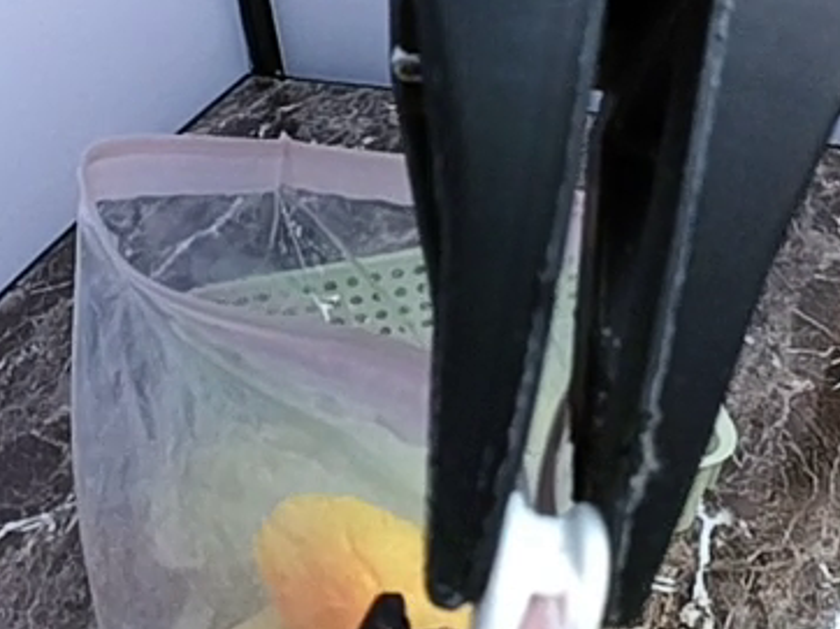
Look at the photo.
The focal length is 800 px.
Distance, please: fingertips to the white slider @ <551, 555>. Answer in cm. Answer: My estimate: 4.0 centimetres.
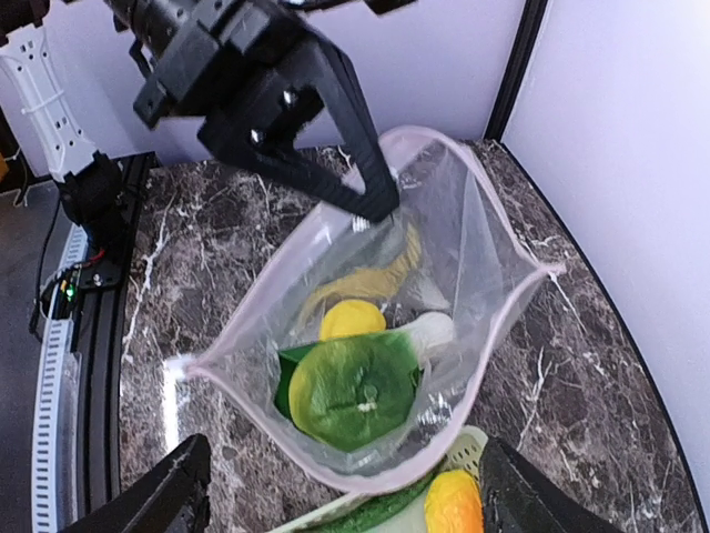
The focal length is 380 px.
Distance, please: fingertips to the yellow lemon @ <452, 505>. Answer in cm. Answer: My estimate: 27.4 centimetres.
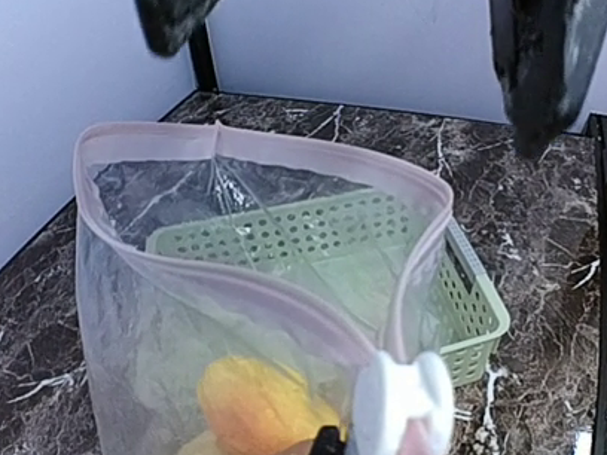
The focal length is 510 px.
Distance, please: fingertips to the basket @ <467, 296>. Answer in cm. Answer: My estimate: 36.4 centimetres.
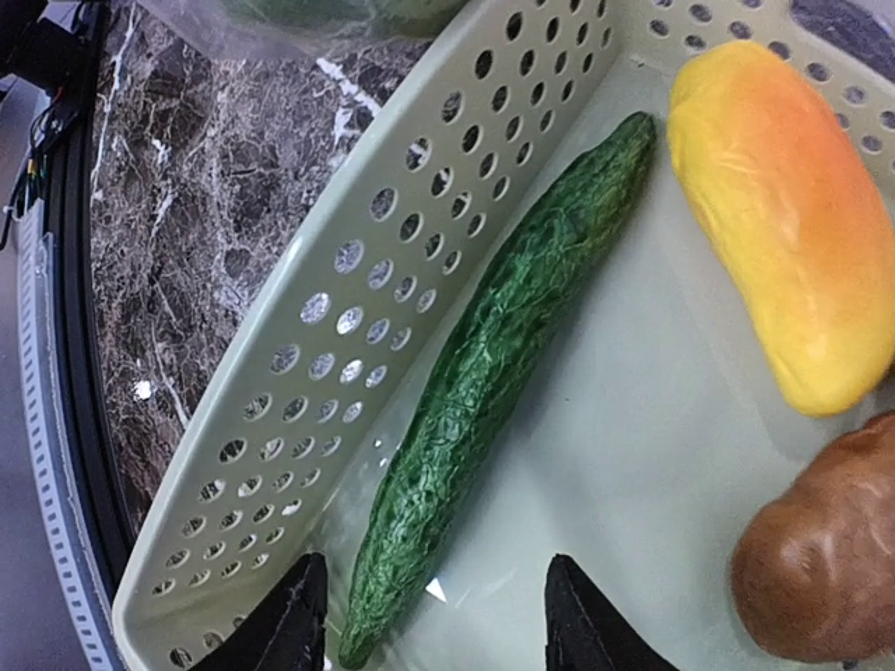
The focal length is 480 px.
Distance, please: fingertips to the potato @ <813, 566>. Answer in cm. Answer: My estimate: 9.7 centimetres.
